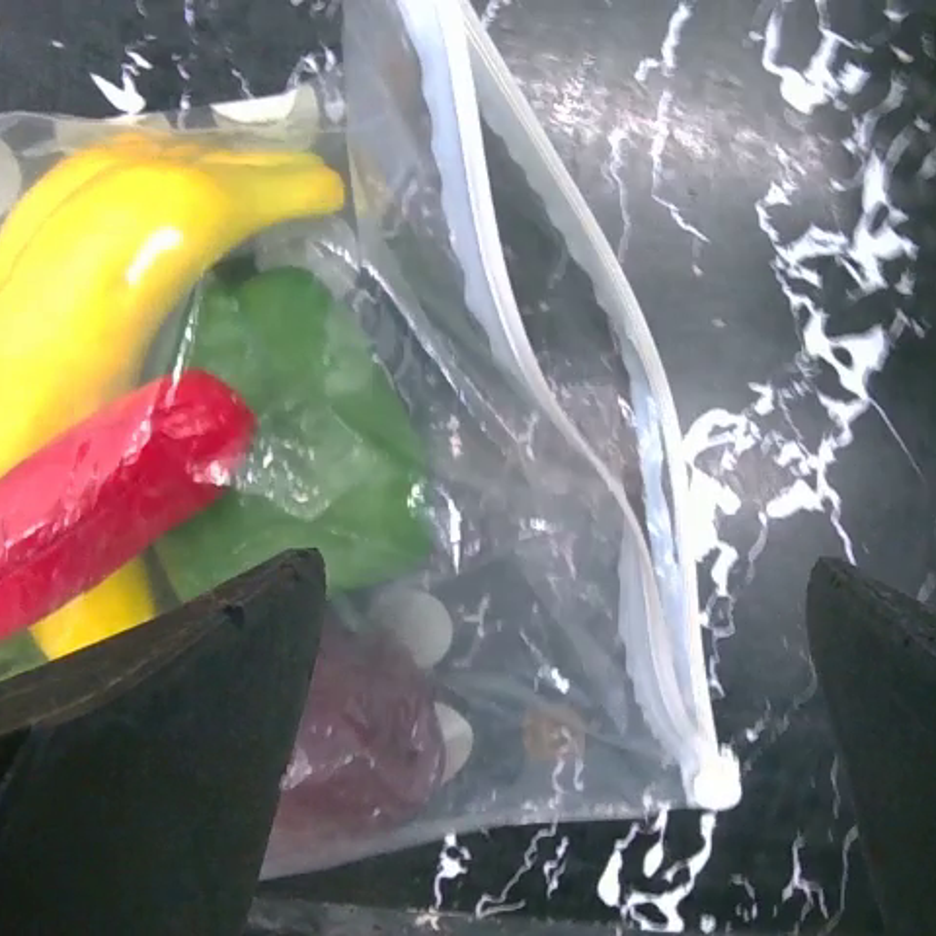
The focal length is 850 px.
Query: Picture a shutter sliding up over the image from the bottom. Which gets covered first: the red chili at [137, 467] or the yellow banana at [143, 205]?
Result: the red chili
Query: Which vertical rule-of-thirds line is the yellow banana farther from: right or left?
Result: right
Query: To move the yellow banana closer to the middle of the picture, which way would it have to go, left or right?
Result: right
